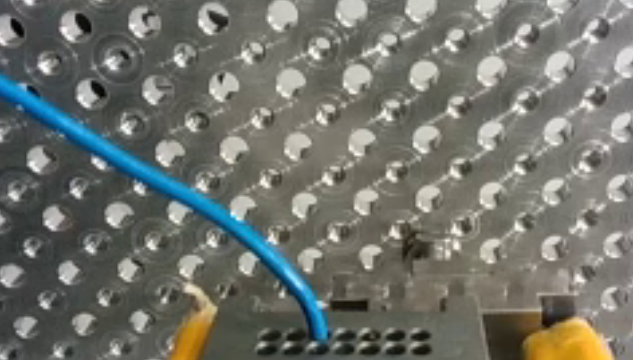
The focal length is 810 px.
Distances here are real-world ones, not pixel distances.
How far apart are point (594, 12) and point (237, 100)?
0.108 m

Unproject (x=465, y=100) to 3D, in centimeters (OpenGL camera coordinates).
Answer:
(4.5, 2.4, -24.4)

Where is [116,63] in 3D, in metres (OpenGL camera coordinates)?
(-0.059, 0.035, -0.249)

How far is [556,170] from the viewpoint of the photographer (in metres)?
0.248

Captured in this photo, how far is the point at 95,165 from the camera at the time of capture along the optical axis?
0.262 m

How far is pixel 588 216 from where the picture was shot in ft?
0.837

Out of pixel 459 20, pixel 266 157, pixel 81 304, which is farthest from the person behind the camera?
pixel 81 304

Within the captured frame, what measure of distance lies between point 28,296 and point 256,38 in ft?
0.397

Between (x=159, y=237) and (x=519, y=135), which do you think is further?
(x=159, y=237)

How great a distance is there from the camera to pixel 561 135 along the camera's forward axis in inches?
9.60

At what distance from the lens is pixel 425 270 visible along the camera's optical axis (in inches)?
10.41

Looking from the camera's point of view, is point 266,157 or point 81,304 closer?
point 266,157

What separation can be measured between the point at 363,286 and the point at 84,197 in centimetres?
9.5

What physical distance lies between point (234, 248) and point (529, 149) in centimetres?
10.1

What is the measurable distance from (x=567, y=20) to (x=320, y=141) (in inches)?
3.21

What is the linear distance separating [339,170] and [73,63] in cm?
8.5

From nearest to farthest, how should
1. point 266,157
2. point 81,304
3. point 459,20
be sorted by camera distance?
point 459,20
point 266,157
point 81,304

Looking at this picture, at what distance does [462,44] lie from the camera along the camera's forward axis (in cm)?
23.7

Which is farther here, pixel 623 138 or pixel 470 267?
pixel 470 267

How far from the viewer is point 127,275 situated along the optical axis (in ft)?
0.908

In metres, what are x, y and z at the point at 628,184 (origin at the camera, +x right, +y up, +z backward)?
(0.098, -0.001, -0.248)

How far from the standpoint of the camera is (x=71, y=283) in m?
0.279

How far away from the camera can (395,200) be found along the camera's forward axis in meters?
0.257
